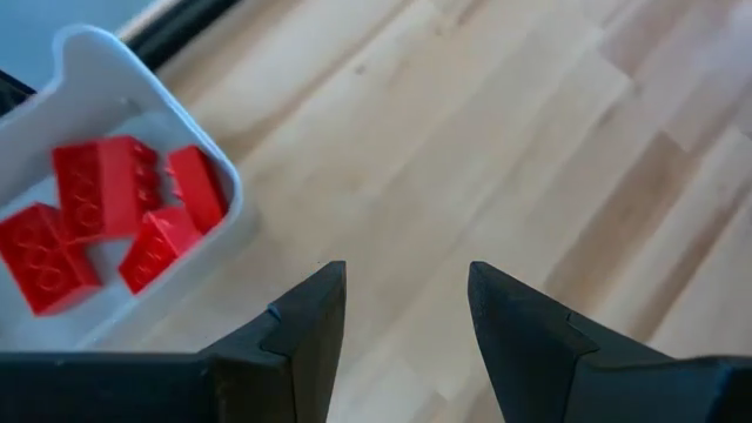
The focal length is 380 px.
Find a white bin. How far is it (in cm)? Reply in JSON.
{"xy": [106, 98], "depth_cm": 24.7}
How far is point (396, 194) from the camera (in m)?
0.286
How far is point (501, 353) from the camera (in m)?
0.087
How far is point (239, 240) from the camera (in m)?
0.254
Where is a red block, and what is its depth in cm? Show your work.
Position in the image: (48, 263)
Edges: (20, 212), (72, 304)
Apparent span = sqrt((72 - 20)**2 + (304 - 212)**2) = 106 px
Real span ~ 6.6 cm
Distance = focal length * real span / apparent span = 380 * 6.6 / 106 = 23.7 cm
